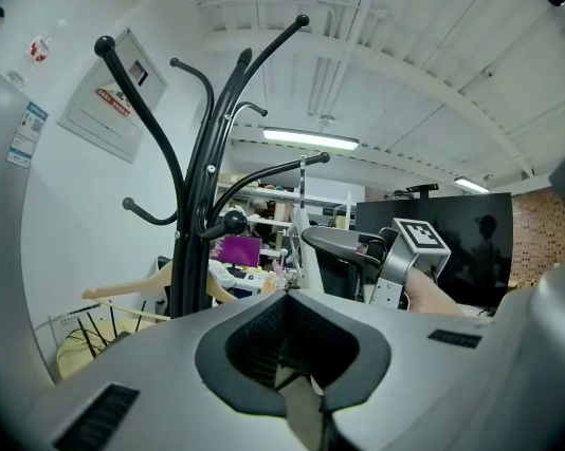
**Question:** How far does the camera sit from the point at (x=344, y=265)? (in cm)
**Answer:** 20.4 cm from the camera.

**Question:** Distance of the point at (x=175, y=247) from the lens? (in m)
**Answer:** Around 0.204 m.

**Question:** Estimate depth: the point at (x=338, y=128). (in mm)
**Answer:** Approximately 2062 mm.

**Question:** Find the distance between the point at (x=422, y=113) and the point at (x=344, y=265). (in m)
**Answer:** About 2.429 m apart.

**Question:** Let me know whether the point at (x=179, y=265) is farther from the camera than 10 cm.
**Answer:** yes

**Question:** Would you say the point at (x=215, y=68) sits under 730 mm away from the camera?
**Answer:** no

